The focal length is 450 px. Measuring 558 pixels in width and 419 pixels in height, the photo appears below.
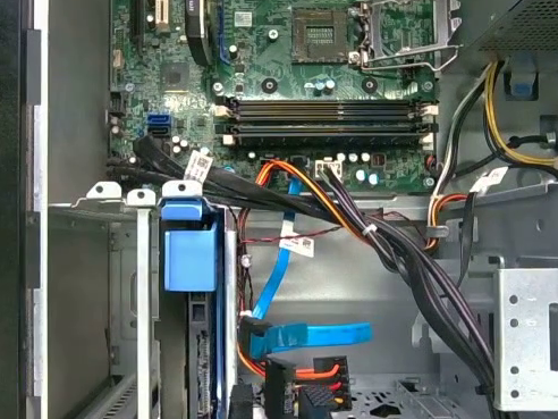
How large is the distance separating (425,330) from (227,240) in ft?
0.535

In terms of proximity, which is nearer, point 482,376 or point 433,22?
point 482,376

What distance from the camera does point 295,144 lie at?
1.084 feet

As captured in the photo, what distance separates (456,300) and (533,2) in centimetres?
16.9

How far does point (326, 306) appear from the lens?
35.1 centimetres

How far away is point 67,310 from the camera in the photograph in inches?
9.86

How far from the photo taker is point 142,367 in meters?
0.190

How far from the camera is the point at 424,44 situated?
343 millimetres

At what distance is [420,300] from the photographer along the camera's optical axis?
0.240 metres

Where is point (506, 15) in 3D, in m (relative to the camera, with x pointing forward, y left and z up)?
(0.274, -0.131, 0.112)

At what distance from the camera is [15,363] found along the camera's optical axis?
0.168 meters

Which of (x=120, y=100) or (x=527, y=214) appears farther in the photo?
(x=120, y=100)

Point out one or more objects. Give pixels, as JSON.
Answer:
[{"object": "disk wire", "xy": [320, 369]}, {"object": "blue flat cable", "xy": [315, 335]}]

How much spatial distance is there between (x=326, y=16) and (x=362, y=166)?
0.115 meters

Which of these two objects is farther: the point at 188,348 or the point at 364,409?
the point at 364,409

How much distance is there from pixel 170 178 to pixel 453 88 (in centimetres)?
23.0

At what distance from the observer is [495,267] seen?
1.130 ft

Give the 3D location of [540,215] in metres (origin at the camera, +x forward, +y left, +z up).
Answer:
(0.222, -0.125, -0.003)
